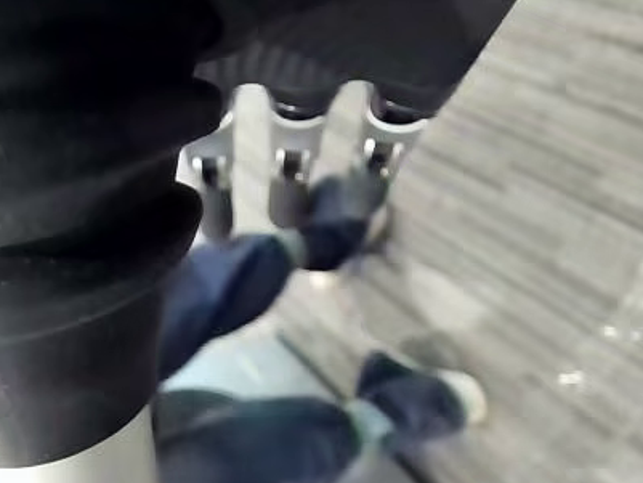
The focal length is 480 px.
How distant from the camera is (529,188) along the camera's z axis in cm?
71.2

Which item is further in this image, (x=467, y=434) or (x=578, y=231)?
(x=467, y=434)

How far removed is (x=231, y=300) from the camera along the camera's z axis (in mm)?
626

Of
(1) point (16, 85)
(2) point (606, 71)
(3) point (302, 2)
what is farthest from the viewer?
(2) point (606, 71)

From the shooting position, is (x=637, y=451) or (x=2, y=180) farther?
(x=637, y=451)

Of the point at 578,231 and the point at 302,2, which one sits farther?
the point at 578,231

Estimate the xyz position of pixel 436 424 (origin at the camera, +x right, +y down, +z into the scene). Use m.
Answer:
(0.169, 0.273, 0.749)

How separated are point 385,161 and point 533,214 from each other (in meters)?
0.624

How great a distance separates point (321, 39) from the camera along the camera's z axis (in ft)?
0.248

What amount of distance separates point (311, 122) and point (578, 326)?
2.274 ft

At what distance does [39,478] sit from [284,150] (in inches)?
4.90

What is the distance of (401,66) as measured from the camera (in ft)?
0.288

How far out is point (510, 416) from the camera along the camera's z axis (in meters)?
0.851

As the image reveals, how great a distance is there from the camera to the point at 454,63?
0.303 feet

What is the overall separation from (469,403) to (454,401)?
36 millimetres

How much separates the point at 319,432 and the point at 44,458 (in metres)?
0.600

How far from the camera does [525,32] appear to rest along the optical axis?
2.154 ft

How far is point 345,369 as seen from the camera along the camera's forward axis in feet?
3.740

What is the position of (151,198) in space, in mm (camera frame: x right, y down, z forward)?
(-22, -6, 60)

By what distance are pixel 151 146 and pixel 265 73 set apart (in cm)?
3.5

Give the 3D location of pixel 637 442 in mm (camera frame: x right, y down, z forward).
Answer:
(423, 274, 722)

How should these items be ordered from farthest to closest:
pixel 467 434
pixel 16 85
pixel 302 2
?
pixel 467 434
pixel 302 2
pixel 16 85

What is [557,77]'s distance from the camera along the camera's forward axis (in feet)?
2.124
